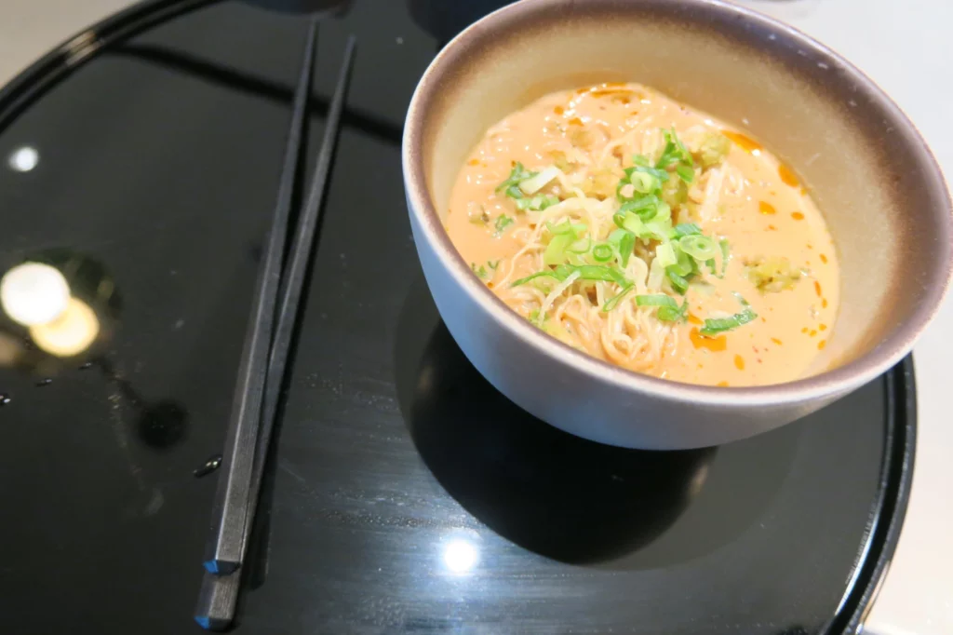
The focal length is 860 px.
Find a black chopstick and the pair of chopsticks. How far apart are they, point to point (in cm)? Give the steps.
Black chopstick: at (290, 293), depth ≈ 29.3 cm
Pair of chopsticks: at (267, 353), depth ≈ 28.0 cm
Gap in the image plane ≈ 2.0 cm
Depth gap = 29.3 - 28.0 = 1.3 cm
Total distance = √(gap in the image plane² + depth gap²) = √(2.0² + 1.3²) = 2.4 cm
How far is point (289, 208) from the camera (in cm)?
31.3
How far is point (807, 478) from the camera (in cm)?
27.9
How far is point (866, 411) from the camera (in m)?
0.294
